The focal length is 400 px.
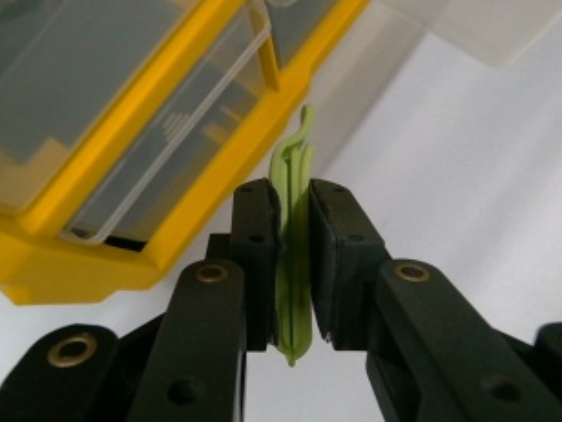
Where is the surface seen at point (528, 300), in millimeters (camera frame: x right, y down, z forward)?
(132, 48, 216)

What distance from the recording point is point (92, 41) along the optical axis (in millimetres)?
112

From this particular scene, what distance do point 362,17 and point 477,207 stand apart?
140mm

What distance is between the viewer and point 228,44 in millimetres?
154

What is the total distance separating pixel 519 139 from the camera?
0.769 ft

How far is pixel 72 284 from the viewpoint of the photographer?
15.2 cm

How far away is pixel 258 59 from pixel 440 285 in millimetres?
157

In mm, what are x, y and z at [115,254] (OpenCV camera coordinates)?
(-74, 20, 175)

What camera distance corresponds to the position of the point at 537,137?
23.4 cm

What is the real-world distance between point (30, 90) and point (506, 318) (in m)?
0.24

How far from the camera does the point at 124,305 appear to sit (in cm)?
23.3

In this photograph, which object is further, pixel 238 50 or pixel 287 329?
pixel 238 50

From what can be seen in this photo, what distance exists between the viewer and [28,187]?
12.3cm

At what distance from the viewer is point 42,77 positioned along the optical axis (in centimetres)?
10.7

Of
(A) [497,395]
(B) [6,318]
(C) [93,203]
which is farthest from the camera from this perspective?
(B) [6,318]

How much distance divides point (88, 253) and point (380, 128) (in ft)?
0.58

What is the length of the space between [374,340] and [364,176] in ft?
0.56

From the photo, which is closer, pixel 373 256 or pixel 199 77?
pixel 373 256

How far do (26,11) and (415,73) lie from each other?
214 millimetres

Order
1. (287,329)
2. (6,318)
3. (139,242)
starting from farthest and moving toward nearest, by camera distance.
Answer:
(6,318), (139,242), (287,329)

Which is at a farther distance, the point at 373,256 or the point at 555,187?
the point at 555,187

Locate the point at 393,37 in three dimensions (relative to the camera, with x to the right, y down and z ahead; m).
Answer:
(0.071, -0.110, 0.254)

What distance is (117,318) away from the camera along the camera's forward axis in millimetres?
231
